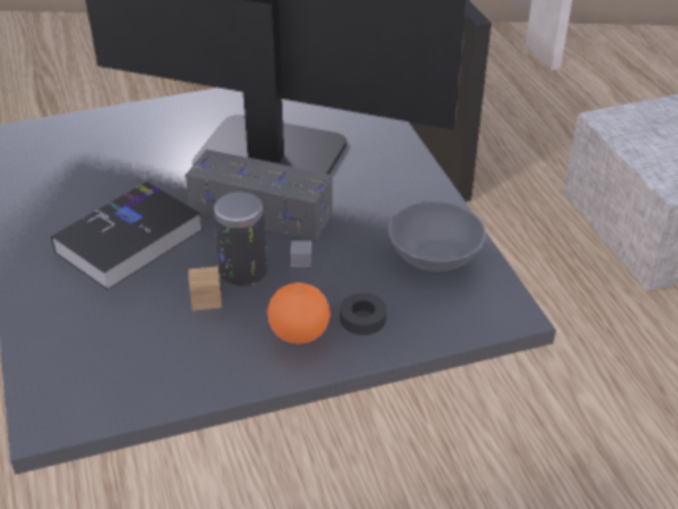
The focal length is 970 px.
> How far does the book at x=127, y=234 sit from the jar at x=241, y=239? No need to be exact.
Roughly 0.2m
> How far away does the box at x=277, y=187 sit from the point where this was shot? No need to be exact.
Roughly 1.4m
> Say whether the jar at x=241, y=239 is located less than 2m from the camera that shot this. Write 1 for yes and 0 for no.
1
